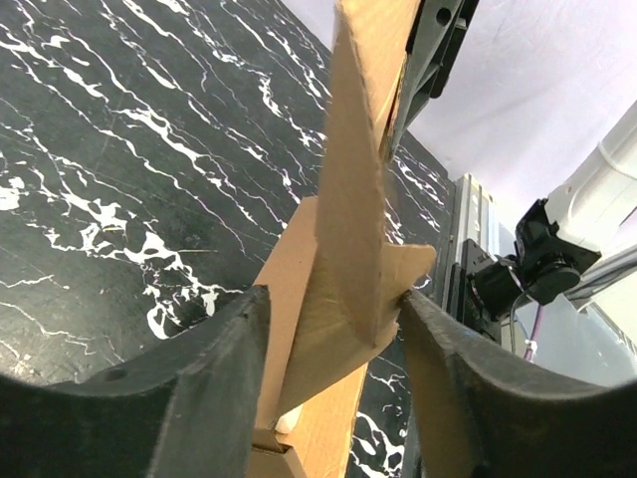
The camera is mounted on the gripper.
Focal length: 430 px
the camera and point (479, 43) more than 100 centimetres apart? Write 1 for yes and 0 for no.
0
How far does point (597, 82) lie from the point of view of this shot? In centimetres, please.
The camera is 61.1 centimetres from point (597, 82).
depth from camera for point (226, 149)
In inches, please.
The depth is 15.2 inches.
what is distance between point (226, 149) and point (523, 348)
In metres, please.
About 0.444 metres, straight-line.
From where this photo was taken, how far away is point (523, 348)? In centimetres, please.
About 54.7 centimetres.
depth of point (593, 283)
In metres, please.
Looks like 0.759 metres.
